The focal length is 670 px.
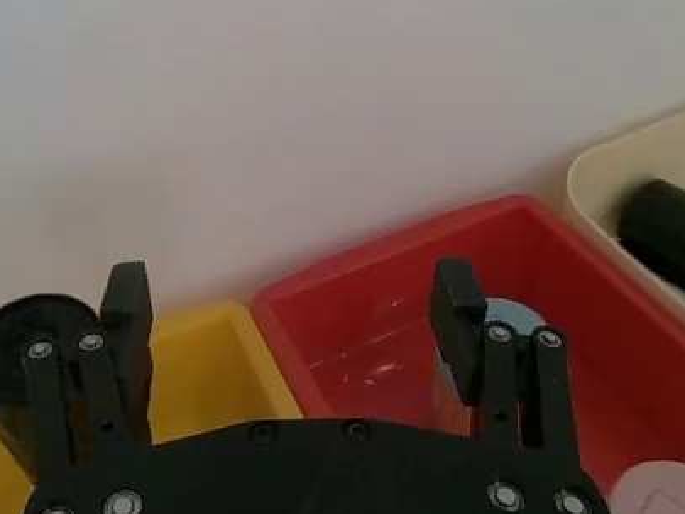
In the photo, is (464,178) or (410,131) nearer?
(410,131)

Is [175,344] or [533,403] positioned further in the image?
[175,344]

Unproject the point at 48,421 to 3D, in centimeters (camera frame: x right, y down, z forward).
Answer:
(-5.6, 3.2, 12.5)

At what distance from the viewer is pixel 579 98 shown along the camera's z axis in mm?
434

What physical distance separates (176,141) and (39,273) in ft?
0.294

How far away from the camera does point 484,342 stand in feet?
0.494

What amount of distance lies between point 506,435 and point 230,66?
216 millimetres

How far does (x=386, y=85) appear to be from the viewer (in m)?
0.346

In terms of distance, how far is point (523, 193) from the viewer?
1.518 feet

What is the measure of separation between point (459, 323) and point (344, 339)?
0.249 meters

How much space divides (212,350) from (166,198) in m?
0.088

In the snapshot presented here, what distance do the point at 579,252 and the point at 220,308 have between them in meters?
0.203

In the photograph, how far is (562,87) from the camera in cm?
41.8

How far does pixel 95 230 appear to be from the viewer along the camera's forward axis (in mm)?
306

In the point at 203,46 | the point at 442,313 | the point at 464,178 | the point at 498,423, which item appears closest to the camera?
the point at 498,423

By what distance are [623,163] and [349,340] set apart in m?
0.222

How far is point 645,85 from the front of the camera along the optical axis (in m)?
0.460

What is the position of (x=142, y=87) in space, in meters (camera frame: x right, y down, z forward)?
(-0.086, -0.073, 0.276)

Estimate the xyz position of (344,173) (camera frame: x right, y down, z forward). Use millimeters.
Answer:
(0, -47, 368)

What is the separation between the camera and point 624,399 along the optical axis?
38.8 centimetres

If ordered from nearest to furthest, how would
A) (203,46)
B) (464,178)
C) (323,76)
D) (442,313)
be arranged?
(442,313), (203,46), (323,76), (464,178)

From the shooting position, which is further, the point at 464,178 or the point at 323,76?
the point at 464,178

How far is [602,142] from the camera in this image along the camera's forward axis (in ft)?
1.558
